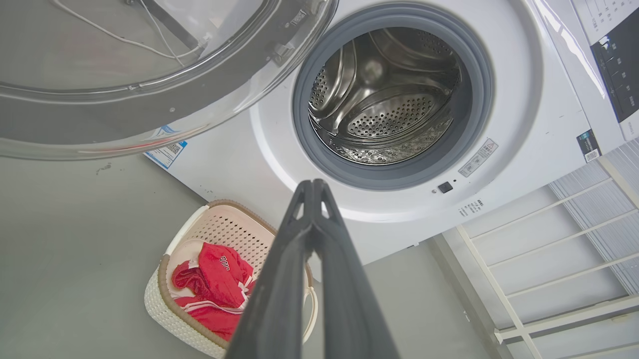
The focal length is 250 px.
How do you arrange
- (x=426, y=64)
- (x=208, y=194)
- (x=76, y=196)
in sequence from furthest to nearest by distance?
1. (x=426, y=64)
2. (x=208, y=194)
3. (x=76, y=196)

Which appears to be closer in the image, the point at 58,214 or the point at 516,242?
the point at 58,214

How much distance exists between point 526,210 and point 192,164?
1.99 metres

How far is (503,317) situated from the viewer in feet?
5.33

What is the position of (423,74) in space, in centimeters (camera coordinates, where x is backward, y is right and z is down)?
(-73.9, 32.5, -30.2)

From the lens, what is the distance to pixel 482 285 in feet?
5.68

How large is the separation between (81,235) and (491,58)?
75.1 centimetres

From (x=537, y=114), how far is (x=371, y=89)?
485 millimetres

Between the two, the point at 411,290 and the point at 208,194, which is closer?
the point at 208,194

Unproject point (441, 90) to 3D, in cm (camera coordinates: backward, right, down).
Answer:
(-76.0, 39.1, -25.7)

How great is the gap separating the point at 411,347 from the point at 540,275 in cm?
120.5

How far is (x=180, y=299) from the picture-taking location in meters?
0.43

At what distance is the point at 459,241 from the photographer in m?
1.86

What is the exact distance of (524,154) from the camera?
42.3 cm

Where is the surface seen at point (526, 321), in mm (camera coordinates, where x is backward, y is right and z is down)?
(-1527, 1387, 983)

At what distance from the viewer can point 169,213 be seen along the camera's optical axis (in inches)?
21.80

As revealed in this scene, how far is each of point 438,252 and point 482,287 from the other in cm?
43.8

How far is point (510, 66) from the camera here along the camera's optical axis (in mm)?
365

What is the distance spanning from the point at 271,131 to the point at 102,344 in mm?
454

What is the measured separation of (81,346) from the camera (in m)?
0.35

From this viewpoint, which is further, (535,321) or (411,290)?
(535,321)

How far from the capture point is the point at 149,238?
0.50 m

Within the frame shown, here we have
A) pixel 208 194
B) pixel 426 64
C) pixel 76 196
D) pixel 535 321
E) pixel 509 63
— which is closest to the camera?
pixel 509 63
